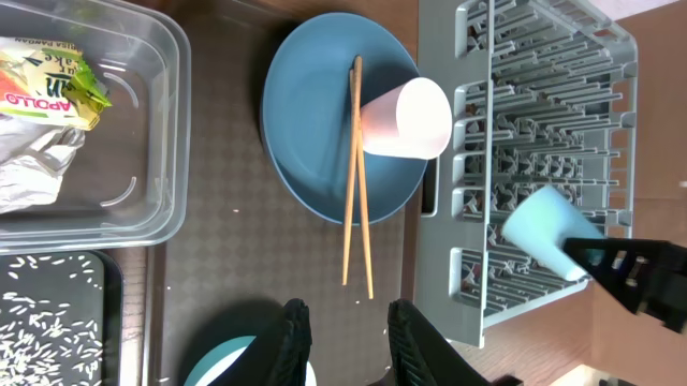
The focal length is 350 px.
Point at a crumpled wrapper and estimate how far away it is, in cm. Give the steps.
Location: (43, 107)
Edge pixels: (50, 123), (58, 41)
Apparent size = sqrt((58 - 50)**2 + (123 - 41)**2) = 82 px
Actual size ~ 4.8 cm
Distance from the camera = focal length * actual size / apparent size = 350 * 4.8 / 82 = 20.5 cm
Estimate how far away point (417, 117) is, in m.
0.329
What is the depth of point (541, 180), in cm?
60.8
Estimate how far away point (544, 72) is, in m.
0.577
